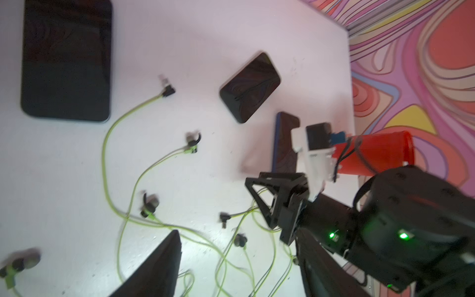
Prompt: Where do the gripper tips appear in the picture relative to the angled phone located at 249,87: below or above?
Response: below

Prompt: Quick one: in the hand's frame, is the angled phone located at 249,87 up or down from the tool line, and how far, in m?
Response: 0.037 meters up

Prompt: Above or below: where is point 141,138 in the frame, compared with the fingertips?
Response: above

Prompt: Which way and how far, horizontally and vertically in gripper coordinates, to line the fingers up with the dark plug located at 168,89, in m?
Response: 0.101 meters to the left and 0.048 meters up

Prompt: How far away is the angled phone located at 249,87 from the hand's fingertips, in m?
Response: approximately 0.277 meters

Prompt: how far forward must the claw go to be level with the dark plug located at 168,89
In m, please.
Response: approximately 0.188 meters

